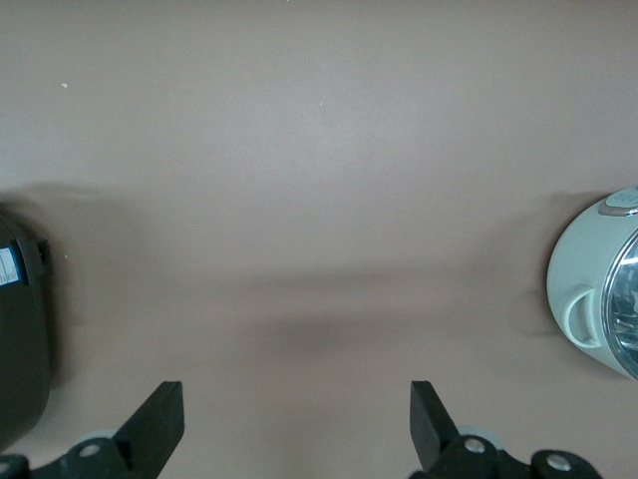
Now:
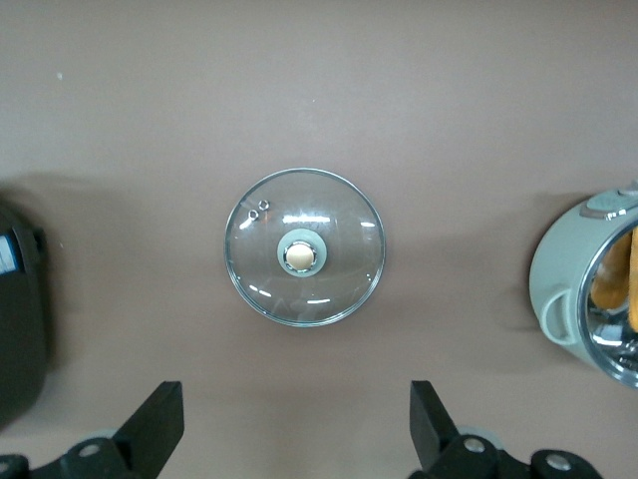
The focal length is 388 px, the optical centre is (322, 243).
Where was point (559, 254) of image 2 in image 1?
[579, 255]
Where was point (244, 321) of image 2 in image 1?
[253, 331]
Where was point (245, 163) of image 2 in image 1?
[252, 168]
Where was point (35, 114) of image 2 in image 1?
[40, 124]
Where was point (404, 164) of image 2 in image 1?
[414, 166]
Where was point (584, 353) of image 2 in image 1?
[611, 358]
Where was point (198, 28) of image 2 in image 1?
[203, 34]
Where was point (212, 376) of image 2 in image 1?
[221, 389]
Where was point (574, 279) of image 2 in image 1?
[597, 279]
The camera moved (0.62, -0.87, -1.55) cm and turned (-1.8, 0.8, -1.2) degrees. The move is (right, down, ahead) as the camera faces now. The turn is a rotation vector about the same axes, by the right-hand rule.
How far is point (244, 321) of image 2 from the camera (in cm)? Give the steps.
Same point in image 1: (253, 331)
Lens distortion: small
Without the rotation = (253, 331) rotated by (1.8, -0.8, 1.2) degrees = (246, 317)
Shift in y = 317 - 321 = -4 px, too small to triangulate
Depth by eye ≈ 60.2 cm
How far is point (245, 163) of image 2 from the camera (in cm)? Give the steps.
Same point in image 1: (252, 168)
Lens distortion: small
Without the rotation = (252, 168) rotated by (1.8, -0.8, 1.2) degrees = (248, 154)
Shift in y = 154 - 163 = -9 px, too small to triangulate
Depth by eye ≈ 56.1 cm
